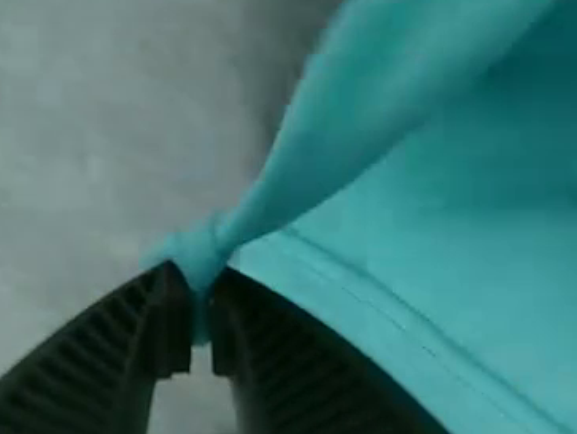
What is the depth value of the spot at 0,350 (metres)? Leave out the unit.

0.290

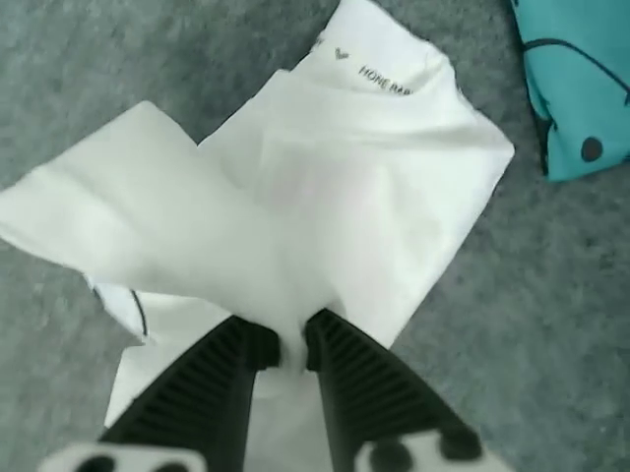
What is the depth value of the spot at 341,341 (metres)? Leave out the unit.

0.112

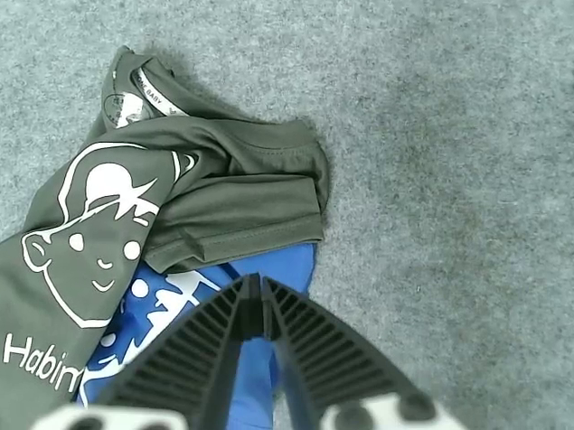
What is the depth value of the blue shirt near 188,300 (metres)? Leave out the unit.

0.236

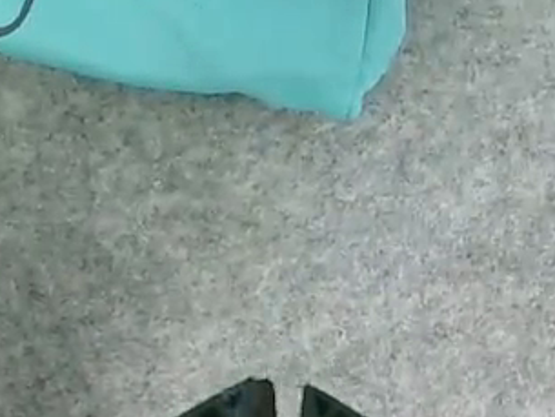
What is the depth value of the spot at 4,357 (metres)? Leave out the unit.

0.251

